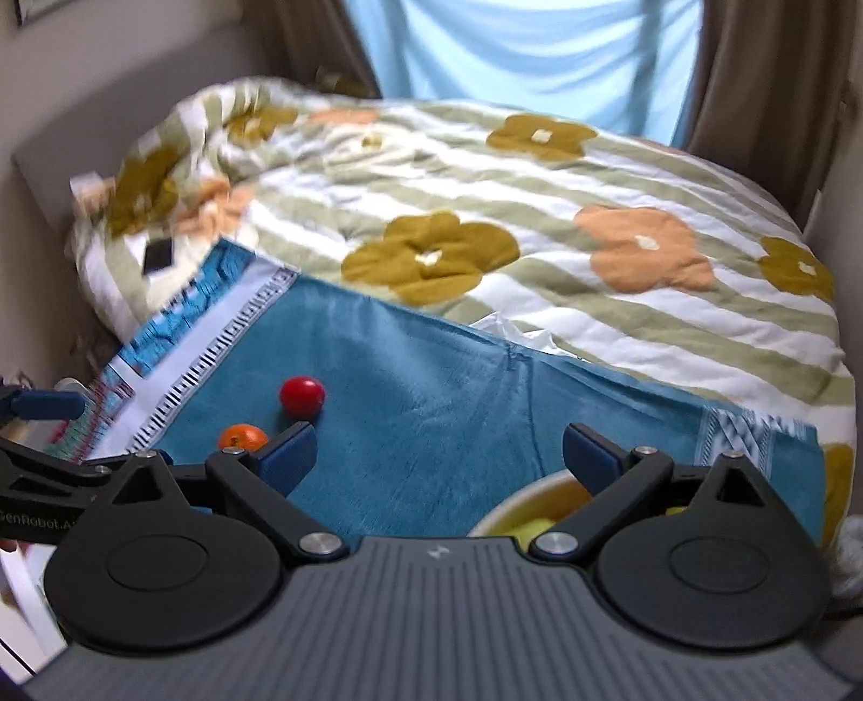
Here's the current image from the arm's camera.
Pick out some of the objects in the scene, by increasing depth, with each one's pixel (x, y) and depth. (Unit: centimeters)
white bowl: [554, 497]; 20.9 cm
orange fruit: [250, 438]; 24.5 cm
red ball: [302, 397]; 27.3 cm
floral striped duvet: [656, 261]; 63.8 cm
light blue curtain: [620, 66]; 103.5 cm
brown curtain: [316, 43]; 130.4 cm

